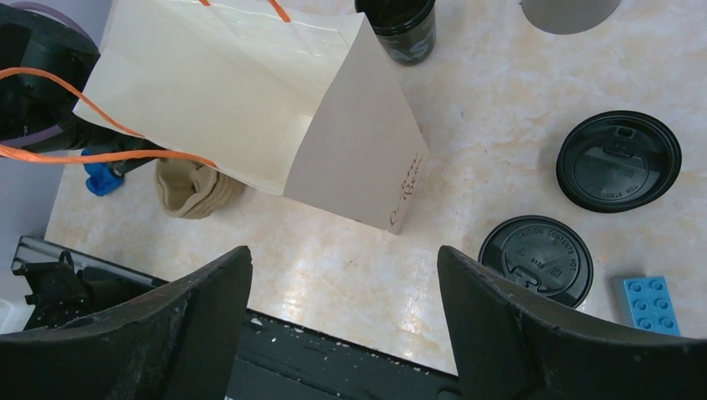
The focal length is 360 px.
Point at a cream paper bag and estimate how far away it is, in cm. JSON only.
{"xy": [256, 92], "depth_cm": 42.2}
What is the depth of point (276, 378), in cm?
46.8
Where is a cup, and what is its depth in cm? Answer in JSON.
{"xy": [401, 18], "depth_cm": 38.5}
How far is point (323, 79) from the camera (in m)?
0.323
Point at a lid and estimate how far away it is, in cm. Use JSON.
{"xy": [619, 160], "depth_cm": 33.4}
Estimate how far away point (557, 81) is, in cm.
41.4
